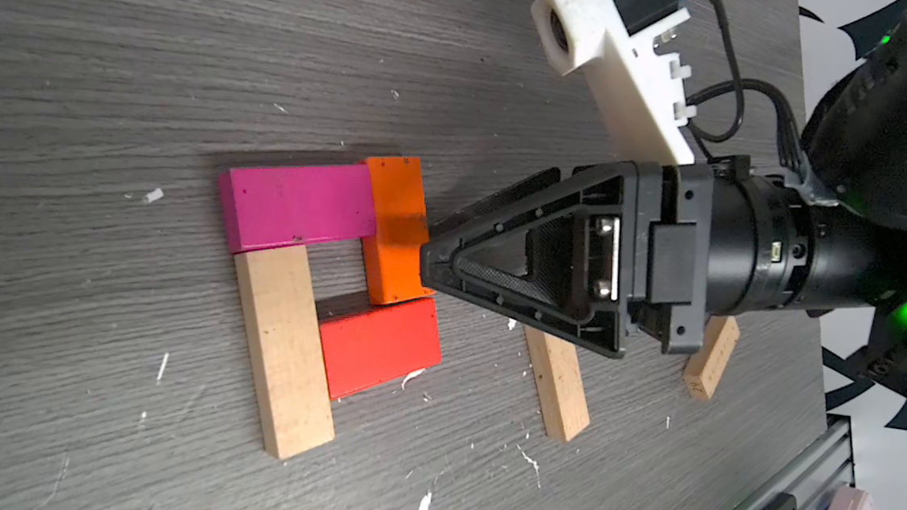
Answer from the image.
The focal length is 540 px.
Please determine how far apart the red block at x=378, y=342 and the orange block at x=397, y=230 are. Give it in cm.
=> Approximately 4.7 centimeters
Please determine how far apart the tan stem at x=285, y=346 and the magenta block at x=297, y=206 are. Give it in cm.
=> Approximately 5.1 centimeters
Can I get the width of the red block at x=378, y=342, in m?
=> Approximately 0.032 meters
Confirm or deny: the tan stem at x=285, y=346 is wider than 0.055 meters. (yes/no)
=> No
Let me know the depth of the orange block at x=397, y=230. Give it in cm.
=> Approximately 23.9 centimeters
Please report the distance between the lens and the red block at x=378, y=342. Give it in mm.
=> Approximately 232 millimeters
